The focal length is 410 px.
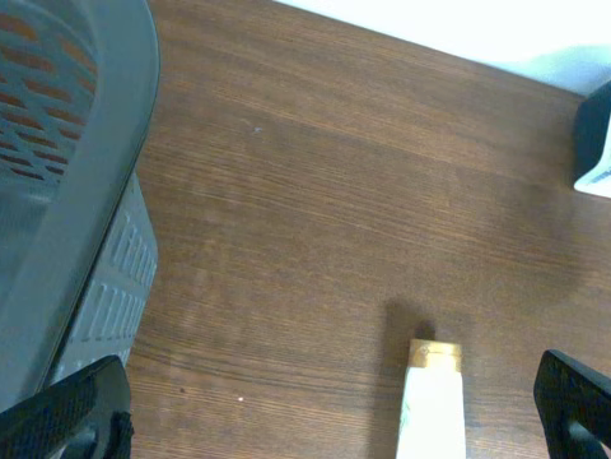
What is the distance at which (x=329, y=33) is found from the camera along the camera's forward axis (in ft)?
1.605

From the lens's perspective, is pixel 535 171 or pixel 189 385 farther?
pixel 535 171

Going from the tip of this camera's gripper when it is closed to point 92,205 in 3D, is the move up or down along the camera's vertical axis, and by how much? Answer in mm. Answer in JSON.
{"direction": "up", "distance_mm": 41}

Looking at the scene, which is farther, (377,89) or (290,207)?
(377,89)

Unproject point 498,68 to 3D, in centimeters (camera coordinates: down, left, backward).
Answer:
(-20.6, -24.7, -51.0)

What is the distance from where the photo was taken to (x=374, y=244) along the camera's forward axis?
0.430 m

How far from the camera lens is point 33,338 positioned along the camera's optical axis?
11.3 centimetres

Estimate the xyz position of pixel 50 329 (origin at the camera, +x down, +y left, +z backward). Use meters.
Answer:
(0.027, 0.068, -0.115)

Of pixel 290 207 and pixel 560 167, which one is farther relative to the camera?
pixel 560 167

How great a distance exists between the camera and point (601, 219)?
475 mm

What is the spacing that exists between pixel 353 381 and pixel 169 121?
0.318m

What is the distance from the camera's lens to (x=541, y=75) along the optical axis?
50.1 cm

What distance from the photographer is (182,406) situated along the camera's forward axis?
1.206ft

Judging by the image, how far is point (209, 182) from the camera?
1.391 ft

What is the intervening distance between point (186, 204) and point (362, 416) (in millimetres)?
264

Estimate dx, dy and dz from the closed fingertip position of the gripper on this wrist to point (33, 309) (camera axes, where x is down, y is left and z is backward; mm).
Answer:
(-13, 79, -20)

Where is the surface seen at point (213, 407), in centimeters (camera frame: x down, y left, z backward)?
(15.7, 8.1, -37.0)

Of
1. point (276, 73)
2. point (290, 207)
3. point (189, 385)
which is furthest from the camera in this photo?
point (276, 73)

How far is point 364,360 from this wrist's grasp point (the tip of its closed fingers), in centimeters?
32.1

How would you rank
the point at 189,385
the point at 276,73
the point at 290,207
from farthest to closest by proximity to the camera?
the point at 276,73
the point at 290,207
the point at 189,385

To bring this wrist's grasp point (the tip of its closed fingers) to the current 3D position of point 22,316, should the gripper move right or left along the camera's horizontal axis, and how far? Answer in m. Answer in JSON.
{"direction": "left", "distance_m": 0.081}

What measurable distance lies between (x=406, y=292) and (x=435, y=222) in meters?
0.086

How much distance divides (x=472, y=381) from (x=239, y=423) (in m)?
0.230

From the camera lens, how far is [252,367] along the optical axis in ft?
1.258

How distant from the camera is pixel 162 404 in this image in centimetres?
36.6

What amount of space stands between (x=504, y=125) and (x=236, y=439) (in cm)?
45.4

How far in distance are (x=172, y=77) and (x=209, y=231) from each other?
174 millimetres
